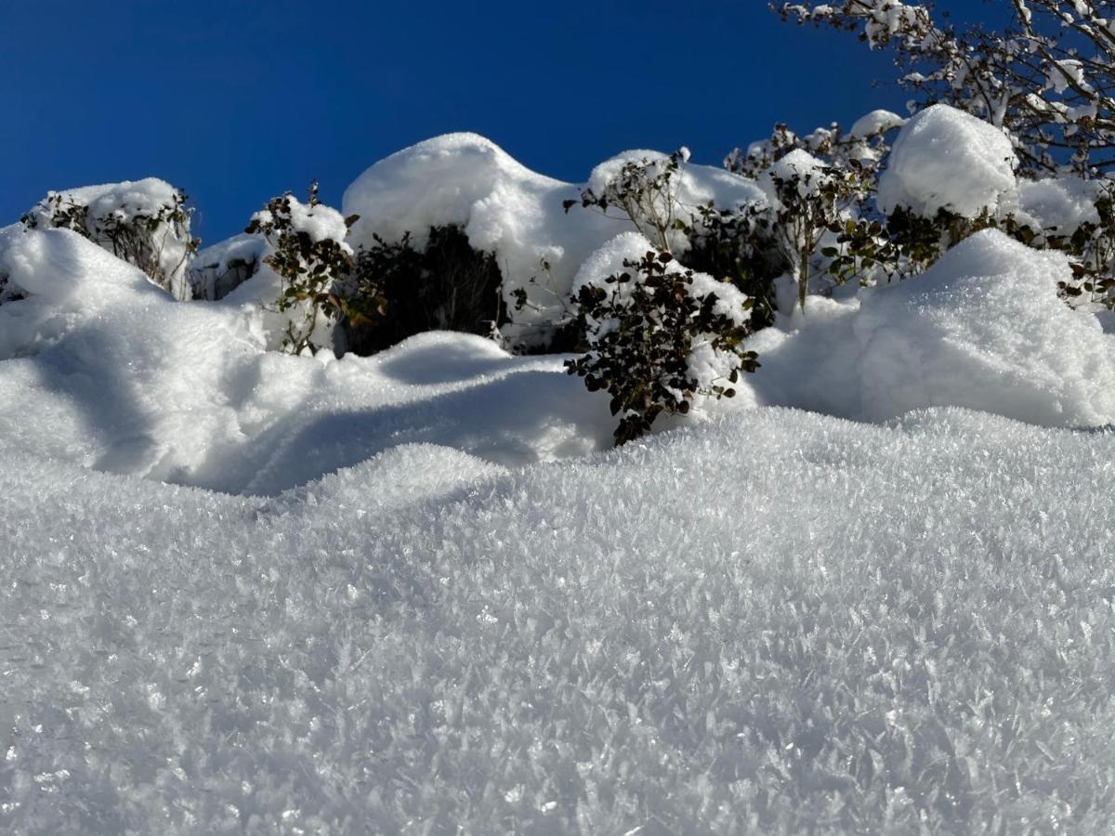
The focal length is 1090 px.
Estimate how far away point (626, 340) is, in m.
2.947
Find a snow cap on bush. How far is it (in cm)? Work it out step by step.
Location: (128, 227)
Edge pixels: (48, 193), (195, 251)
Size in pixels = sqrt((195 - 48)^2 + (251 - 193)^2) = 158 px
Real size ≈ 58.0 cm
Distance from the camera = focal length * real size / size in pixels = 1090 * 58.0 / 158 = 400.1 cm
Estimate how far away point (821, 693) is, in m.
1.709
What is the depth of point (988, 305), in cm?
304.6
